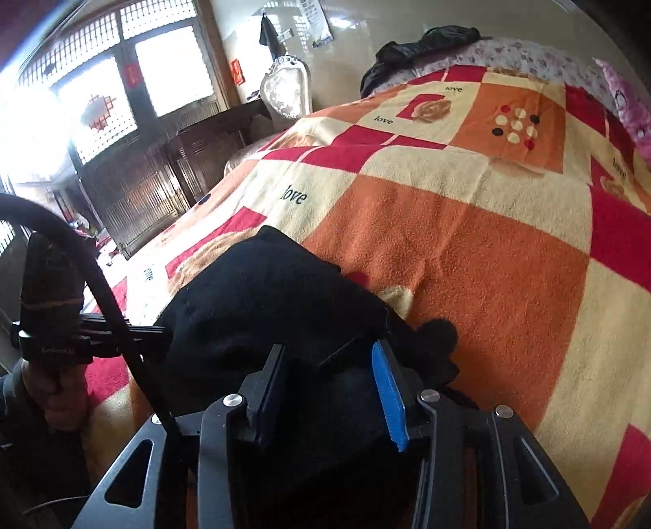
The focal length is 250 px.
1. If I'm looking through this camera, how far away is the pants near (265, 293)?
The depth is 6.0 inches.
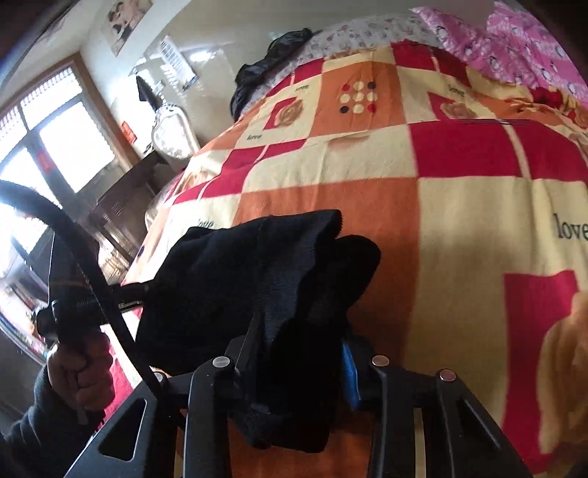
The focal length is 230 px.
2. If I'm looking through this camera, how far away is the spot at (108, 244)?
The depth is 73.6 inches.
